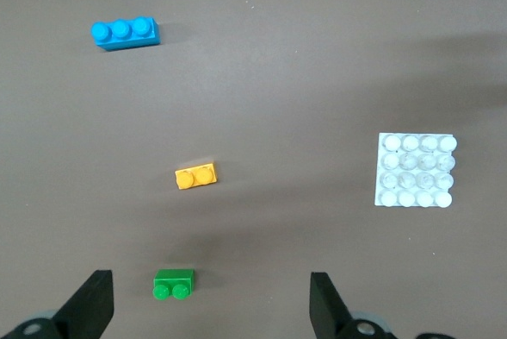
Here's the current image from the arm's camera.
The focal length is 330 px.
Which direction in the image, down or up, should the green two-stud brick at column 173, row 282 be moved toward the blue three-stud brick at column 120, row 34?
up
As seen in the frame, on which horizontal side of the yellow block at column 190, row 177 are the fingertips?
right
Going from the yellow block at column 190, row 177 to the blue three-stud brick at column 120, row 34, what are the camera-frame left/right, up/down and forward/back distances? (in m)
0.104 to the left / 0.218 up / 0.031 back
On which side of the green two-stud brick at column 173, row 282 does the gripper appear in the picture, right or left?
right
